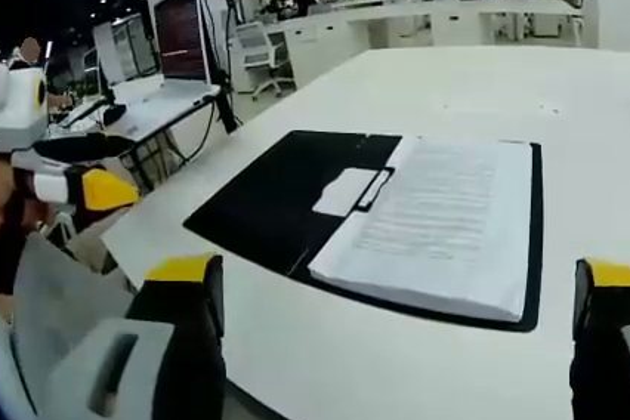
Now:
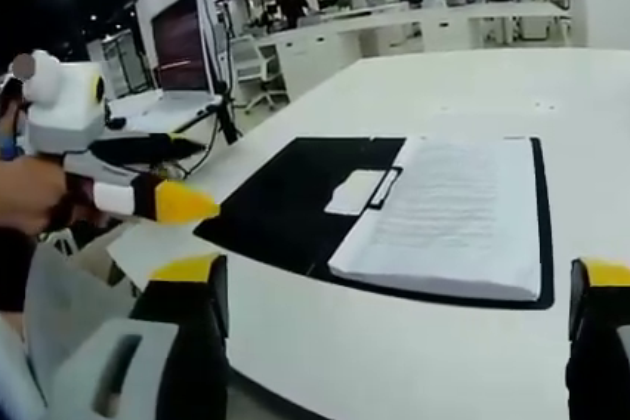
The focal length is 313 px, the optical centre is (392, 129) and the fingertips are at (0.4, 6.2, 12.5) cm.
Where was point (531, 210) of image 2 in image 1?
[523, 222]
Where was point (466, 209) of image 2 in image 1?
[455, 217]
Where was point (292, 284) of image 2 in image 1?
[277, 286]
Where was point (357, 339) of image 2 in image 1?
[334, 347]
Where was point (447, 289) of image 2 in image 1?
[428, 303]
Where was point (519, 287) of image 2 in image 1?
[500, 307]
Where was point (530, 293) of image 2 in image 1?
[511, 314]
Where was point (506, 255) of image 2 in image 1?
[492, 270]
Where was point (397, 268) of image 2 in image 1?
[379, 276]
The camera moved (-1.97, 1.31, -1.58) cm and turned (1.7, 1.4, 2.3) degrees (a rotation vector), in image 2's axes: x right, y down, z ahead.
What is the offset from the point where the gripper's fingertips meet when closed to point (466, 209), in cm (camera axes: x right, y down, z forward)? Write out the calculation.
Match in image 1: (455, 217)
Lens distortion: small
Without the rotation = (455, 217) rotated by (-1.7, -1.4, -2.3) degrees = (451, 224)
Shift in x = 451 - 466 = -15 px
Pixels from centre = 451 - 392 = 59 px
Depth = (focal length * move right - pixels from centre * move ahead) / shift = (313 * (-1.97) - 59 * (-1.58)) / (-15) = (-616.61 - (-93.22)) / (-15) = -523.39 / (-15) = 34.9 cm
Right of the camera ≈ 8.6 cm
Down from the camera ≈ 9.3 cm
Offset = (right, down, depth) - fingertips = (8.6, 9.3, 34.9) - (0.4, 6.2, 12.5) = (8.2, 3.1, 22.4) cm
Is that point where the fingertips would close? no
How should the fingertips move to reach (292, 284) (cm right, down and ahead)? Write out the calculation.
Match in image 1: (277, 286)
Lens distortion: too large to triangulate
Depth by eye ≈ 29.8 cm
Right of the camera ≈ -10.9 cm
Down from the camera ≈ 16.9 cm
Offset = (right, down, depth) - fingertips = (-10.9, 16.9, 29.8) - (0.4, 6.2, 12.5) = (-11.3, 10.7, 17.3) cm
Is that point where the fingertips would close? no
